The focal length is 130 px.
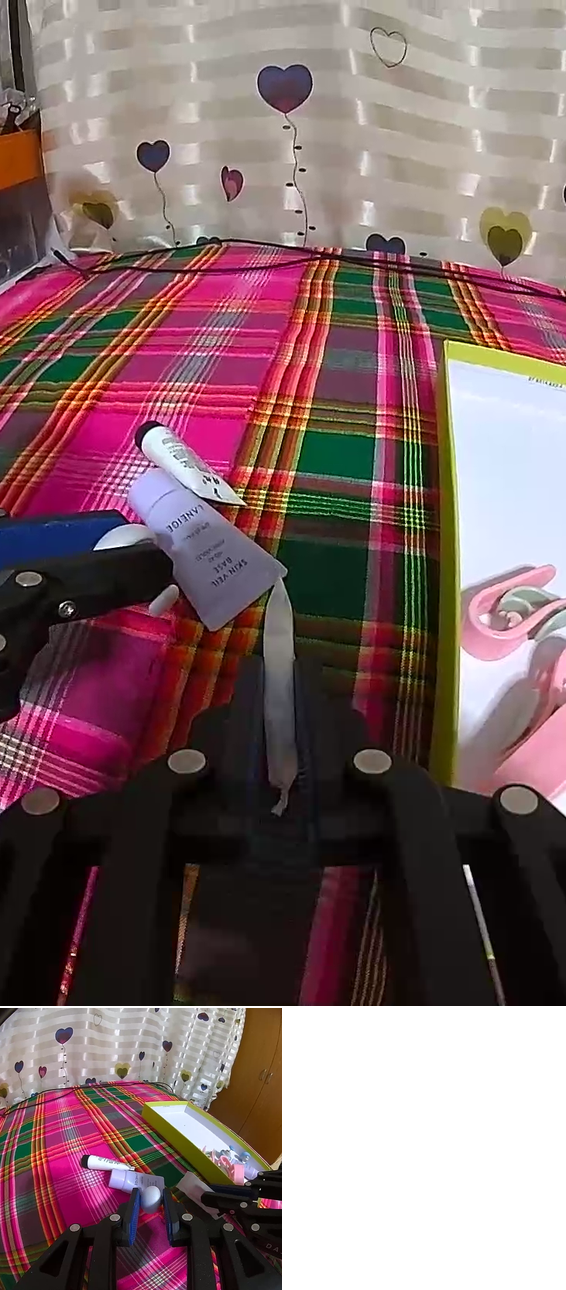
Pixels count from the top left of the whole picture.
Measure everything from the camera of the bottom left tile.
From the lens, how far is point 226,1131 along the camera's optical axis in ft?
0.888

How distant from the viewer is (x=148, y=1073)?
0.606 metres

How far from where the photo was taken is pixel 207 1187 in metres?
0.128

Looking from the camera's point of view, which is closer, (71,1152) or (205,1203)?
(205,1203)

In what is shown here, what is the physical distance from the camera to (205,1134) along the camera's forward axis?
0.288 metres

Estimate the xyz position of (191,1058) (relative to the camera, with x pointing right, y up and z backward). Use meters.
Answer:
(0.277, 0.533, -0.608)

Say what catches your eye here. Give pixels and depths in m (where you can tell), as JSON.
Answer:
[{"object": "wooden wardrobe", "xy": [272, 1083]}, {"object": "lavender tube", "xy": [132, 1179], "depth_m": 0.144}, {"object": "black cap", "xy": [85, 1161], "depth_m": 0.160}, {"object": "lime-green box", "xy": [154, 1116], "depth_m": 0.253}, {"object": "black cable", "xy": [89, 1087]}]

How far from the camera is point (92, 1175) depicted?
0.162 m

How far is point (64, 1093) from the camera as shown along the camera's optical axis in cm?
35.4

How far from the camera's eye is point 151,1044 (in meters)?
0.487

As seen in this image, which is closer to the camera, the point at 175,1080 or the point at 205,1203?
the point at 205,1203

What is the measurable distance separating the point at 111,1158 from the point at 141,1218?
9.4cm

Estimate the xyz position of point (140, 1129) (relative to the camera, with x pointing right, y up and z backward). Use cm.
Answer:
(-0.1, 3.9, -25.7)

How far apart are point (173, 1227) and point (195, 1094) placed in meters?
0.951

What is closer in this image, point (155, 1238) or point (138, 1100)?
point (155, 1238)

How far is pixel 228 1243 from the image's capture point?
4.6 cm

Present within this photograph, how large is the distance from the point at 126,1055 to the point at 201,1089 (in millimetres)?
582

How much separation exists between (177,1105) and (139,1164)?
0.729 feet
